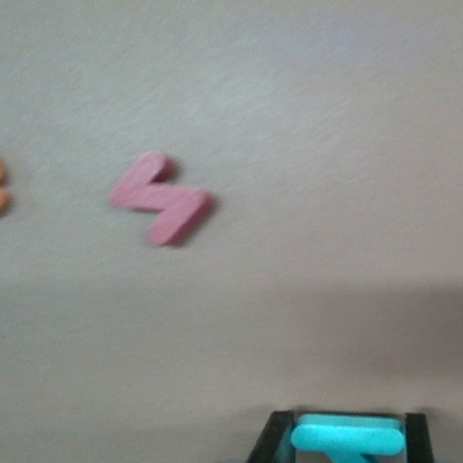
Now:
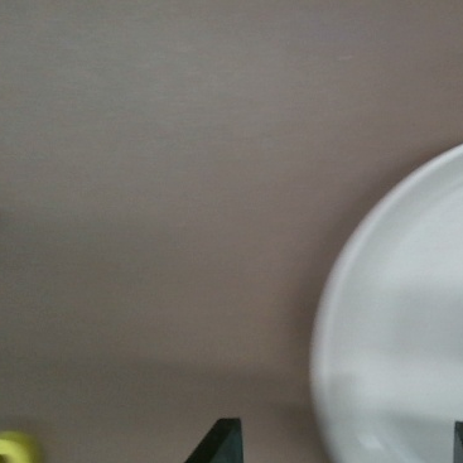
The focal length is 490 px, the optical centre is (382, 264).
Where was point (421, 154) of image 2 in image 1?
out of view
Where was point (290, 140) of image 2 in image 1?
out of view
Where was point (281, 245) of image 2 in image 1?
out of view
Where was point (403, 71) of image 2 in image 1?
out of view
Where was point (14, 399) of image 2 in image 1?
hidden
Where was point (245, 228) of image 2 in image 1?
out of view
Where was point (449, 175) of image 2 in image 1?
out of view
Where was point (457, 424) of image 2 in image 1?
on the gripper
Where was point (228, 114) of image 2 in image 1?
out of view
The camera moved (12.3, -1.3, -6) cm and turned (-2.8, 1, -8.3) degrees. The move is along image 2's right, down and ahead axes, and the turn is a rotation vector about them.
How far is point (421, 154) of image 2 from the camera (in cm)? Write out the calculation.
Same point in image 1: out of view, so can't triangulate
Depth by eye: about 21.5 cm
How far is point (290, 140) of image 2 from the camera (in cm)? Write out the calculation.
Same point in image 1: out of view, so can't triangulate
Depth by eye: about 21.4 cm
